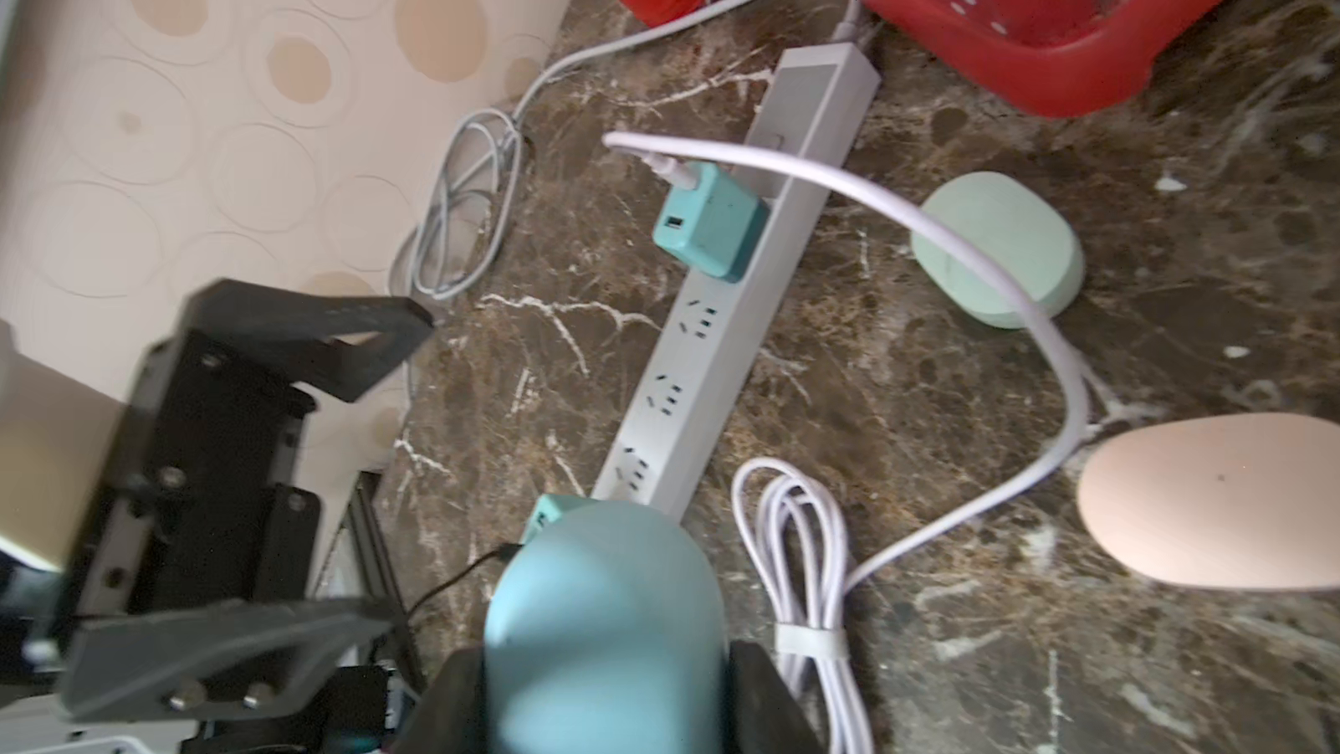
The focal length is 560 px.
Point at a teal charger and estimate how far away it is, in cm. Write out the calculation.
Location: (712, 218)
Edge pixels: (666, 200), (758, 239)
Size in the image = sqrt((758 - 666)^2 + (239 - 200)^2) = 100 px
True size: about 4.9 cm
Depth = focal length * true size / size in the image = 560 * 4.9 / 100 = 27.4 cm
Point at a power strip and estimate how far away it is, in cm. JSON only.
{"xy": [823, 89], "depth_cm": 27.3}
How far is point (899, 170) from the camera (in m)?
0.27
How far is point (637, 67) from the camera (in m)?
0.47
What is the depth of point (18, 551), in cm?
15.9
